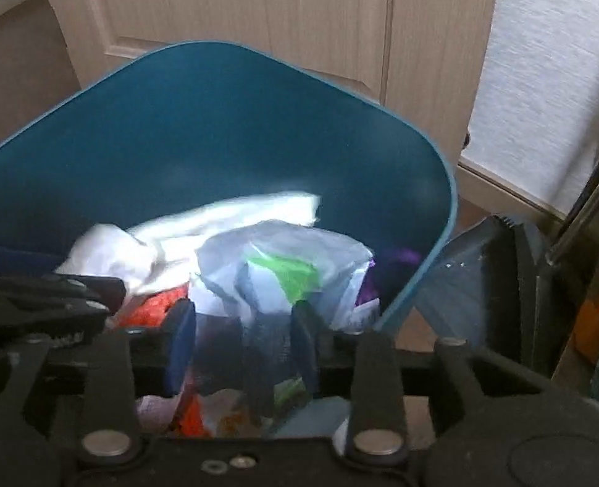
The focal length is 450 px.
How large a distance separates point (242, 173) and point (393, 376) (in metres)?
0.30

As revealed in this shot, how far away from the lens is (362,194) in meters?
0.29

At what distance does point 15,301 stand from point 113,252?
0.322ft

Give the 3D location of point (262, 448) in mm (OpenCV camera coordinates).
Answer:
(-4, 28, 59)

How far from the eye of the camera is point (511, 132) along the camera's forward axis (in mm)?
656

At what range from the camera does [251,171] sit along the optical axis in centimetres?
36.1

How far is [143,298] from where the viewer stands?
221mm

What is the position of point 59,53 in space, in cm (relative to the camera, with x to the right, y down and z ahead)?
(-75.0, -59.5, 121.9)

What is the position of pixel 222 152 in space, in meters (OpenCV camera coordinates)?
(-0.061, -0.071, 0.353)

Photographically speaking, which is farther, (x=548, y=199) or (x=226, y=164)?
(x=548, y=199)

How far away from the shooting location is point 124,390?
0.07 meters

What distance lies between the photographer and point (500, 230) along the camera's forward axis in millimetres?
693

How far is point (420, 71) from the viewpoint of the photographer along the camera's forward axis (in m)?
0.55

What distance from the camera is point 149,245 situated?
0.758 ft

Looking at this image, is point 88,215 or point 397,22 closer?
point 88,215

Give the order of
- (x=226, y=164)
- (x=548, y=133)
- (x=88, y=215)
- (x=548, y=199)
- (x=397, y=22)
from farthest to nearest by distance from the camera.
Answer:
1. (x=548, y=199)
2. (x=548, y=133)
3. (x=397, y=22)
4. (x=226, y=164)
5. (x=88, y=215)

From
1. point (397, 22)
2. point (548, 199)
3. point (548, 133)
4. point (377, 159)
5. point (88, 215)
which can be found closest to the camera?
point (377, 159)

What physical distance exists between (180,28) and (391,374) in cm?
72.6

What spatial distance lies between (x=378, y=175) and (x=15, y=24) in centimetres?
184.2

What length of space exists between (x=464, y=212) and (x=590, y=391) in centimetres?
51.4

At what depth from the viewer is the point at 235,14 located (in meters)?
0.61

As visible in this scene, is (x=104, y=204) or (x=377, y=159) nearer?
(x=377, y=159)

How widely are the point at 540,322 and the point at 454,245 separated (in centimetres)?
20.7
